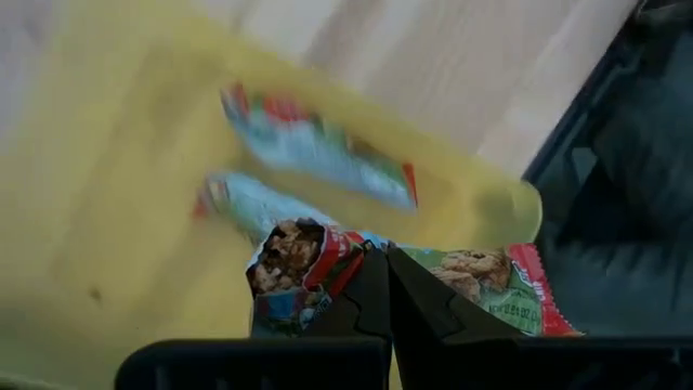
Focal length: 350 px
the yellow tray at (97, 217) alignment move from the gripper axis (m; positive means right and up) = [-0.175, -0.034]
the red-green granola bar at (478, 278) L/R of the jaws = right
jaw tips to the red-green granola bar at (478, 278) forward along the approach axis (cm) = 0.9
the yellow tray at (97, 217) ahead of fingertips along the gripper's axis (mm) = 112
